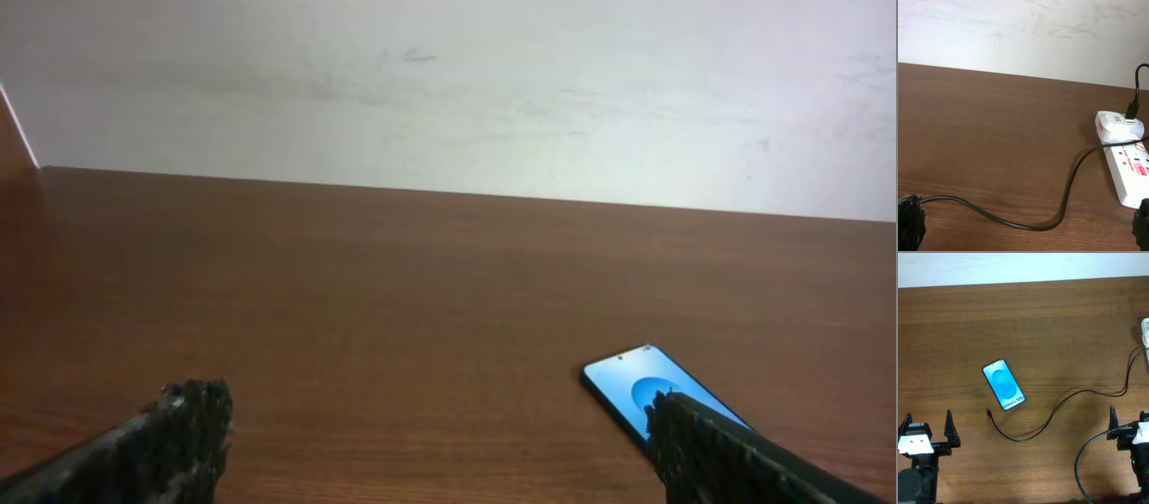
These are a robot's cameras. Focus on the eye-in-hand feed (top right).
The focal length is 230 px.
Input: Compute the distance along the gripper's forward axis from the finger tips to the socket at (1134, 171). (in millimetres)
Output: Roughly 191 millimeters ahead of the tips.
Input: Which way must you shift to be aligned with the socket at (1134, 171): left or right?
Output: Right, I think.
